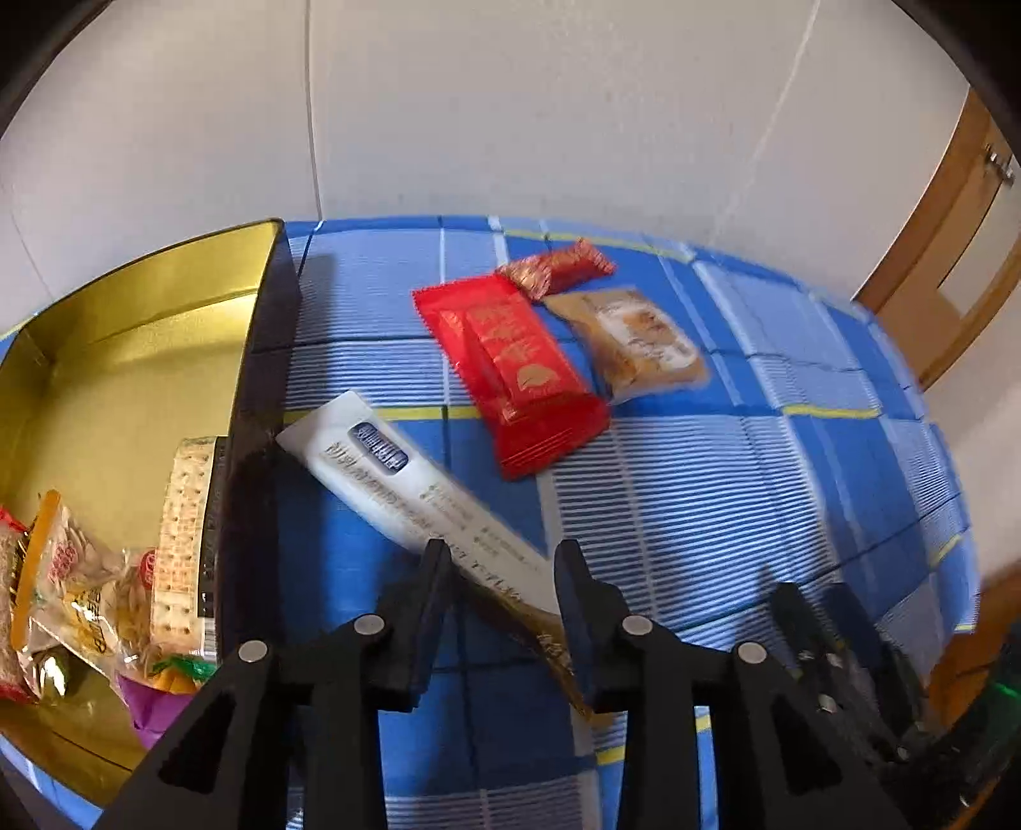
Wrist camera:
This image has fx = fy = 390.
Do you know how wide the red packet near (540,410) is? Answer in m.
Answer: 0.048
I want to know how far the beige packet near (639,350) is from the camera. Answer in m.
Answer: 0.178
